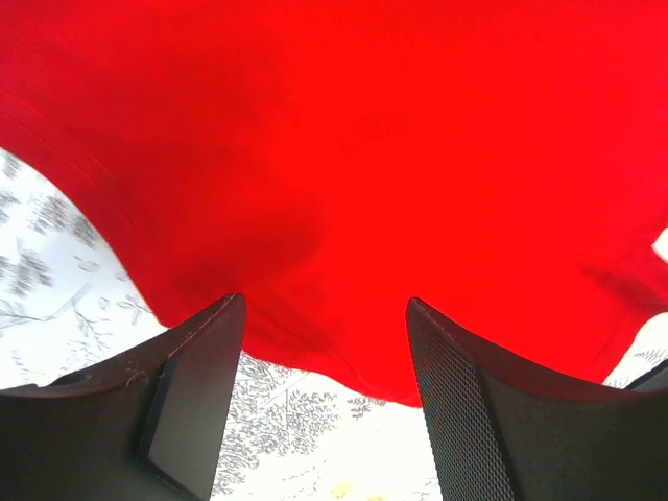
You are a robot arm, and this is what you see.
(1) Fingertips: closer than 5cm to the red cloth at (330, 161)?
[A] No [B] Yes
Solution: A
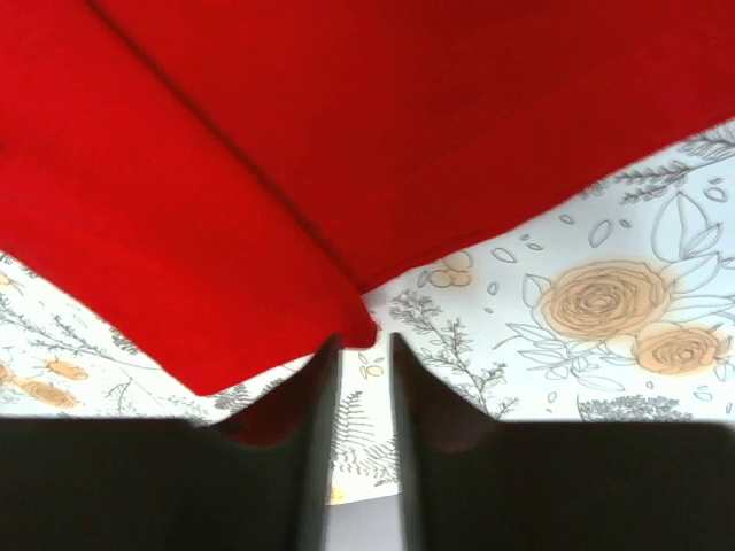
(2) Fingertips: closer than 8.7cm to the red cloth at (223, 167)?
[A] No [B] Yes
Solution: B
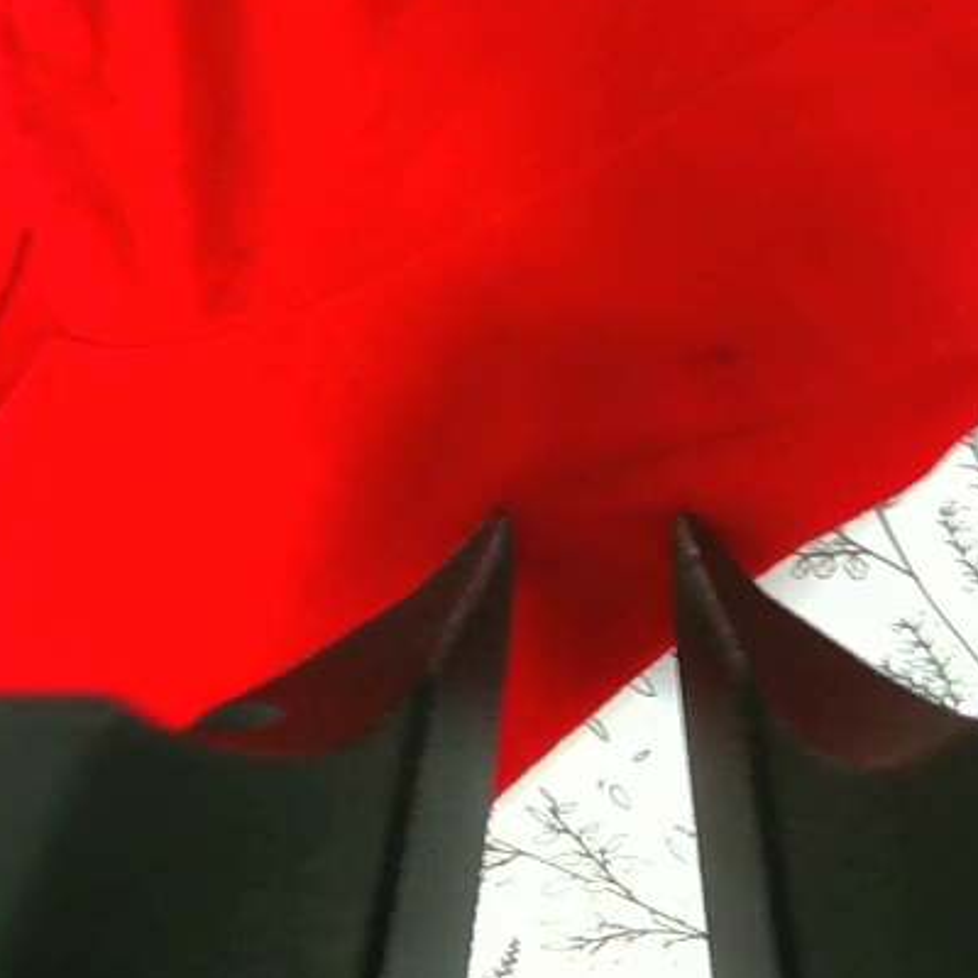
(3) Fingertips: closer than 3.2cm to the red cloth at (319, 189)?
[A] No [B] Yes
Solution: A
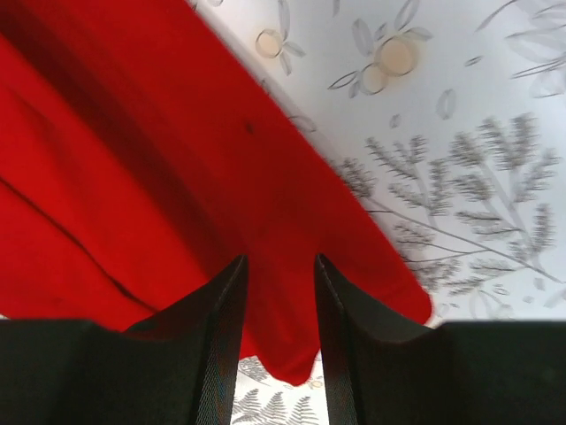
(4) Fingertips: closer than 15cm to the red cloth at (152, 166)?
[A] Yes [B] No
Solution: A
